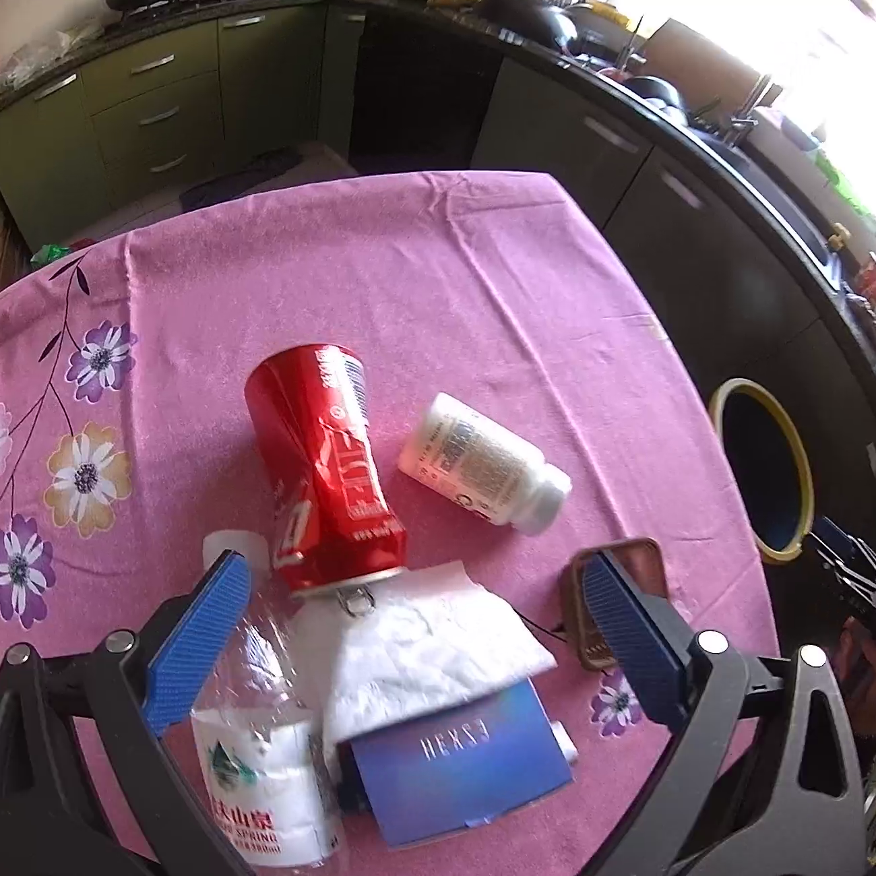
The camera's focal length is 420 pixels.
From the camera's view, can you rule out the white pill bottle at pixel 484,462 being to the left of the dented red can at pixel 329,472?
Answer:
yes
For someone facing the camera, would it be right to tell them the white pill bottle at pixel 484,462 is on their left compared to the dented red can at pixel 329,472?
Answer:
yes
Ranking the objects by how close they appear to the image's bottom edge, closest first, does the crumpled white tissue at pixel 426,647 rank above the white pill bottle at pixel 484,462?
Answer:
yes
